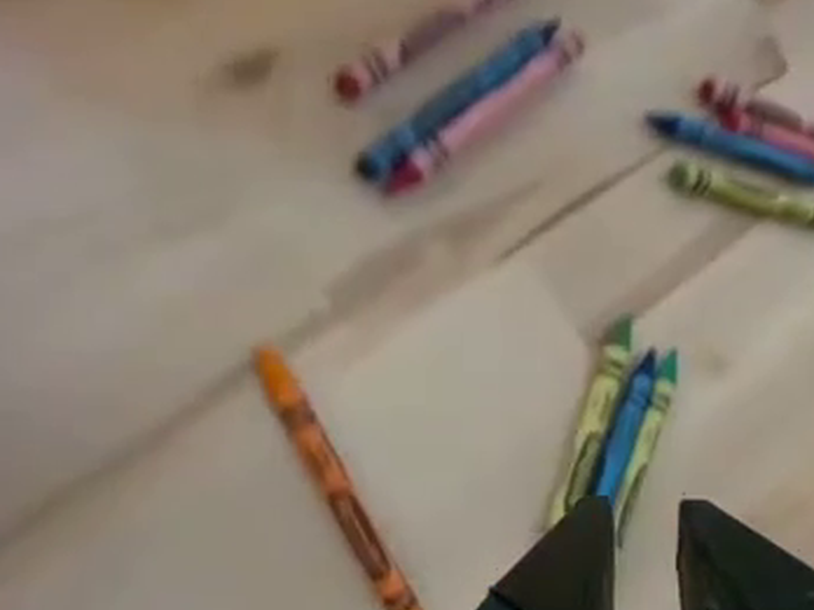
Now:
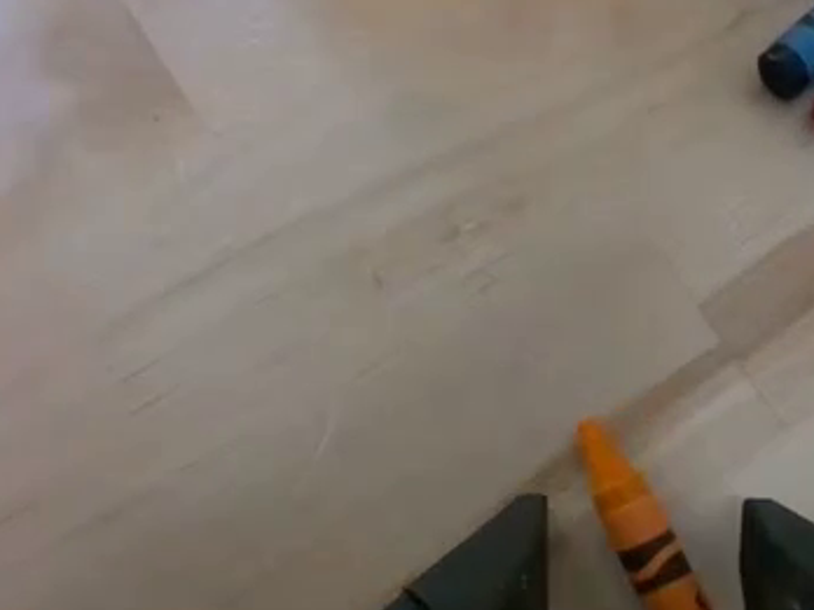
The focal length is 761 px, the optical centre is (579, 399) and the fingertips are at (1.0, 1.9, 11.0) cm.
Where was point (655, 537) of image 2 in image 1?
[297, 402]
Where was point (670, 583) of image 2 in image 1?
[307, 426]
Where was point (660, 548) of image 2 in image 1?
[301, 408]
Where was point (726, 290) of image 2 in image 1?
[337, 279]
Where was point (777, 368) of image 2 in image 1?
[362, 319]
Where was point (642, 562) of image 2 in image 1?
[291, 415]
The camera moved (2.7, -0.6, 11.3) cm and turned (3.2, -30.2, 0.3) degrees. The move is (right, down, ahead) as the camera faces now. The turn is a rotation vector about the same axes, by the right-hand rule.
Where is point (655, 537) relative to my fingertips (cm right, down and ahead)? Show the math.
Same point in image 1: (297, 402)
Lens distortion: small
Corrected for the turn = (297, 402) rotated by (-3.2, 30.2, -0.3) degrees = (711, 445)
Disparity in y = 445 − 537 = -92 px
Pixels from centre = 445 − 399 = 46 px
Depth = (focal length × move down − pixels from centre × move ahead) / disparity = (761 × (-0.6) − 46 × 11.3) / (-92) = (-456.6 − 519.8) / (-92) = -976.4 / (-92) = 10.6 cm
Right of the camera = (x − centre x) × depth / focal length = (655 − 579) × 10.6 / 761 = 1.1 cm
Down from the camera = (y − centre y) × depth / focal length = (537 − 399) × 10.6 / 761 = 1.9 cm
From the fingertips = (right, down, depth) − fingertips = (1.1, 1.9, 10.6) − (1.0, 1.9, 11.0) = (0.1, 0.0, -0.4) cm
Between the fingers? yes
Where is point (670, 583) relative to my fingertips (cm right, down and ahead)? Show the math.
Same point in image 1: (307, 426)
Lens distortion: small
Corrected for the turn = (307, 426) rotated by (-3.2, 30.2, -0.3) degrees = (721, 468)
Disparity in y = 468 − 583 = -115 px
Pixels from centre = 468 − 399 = 69 px
Depth = (focal length × move down − pixels from centre × move ahead) / disparity = (761 × (-0.6) − 69 × 11.3) / (-115) = (-456.6 − 779.7) / (-115) = -1236.3 / (-115) = 10.8 cm
Right of the camera = (x − centre x) × depth / focal length = (670 − 579) × 10.8 / 761 = 1.3 cm
Down from the camera = (y − centre y) × depth / focal length = (583 − 399) × 10.8 / 761 = 2.6 cm
From the fingertips = (right, down, depth) − fingertips = (1.3, 2.6, 10.8) − (1.0, 1.9, 11.0) = (0.3, 0.7, -0.2) cm
Between the fingers? yes
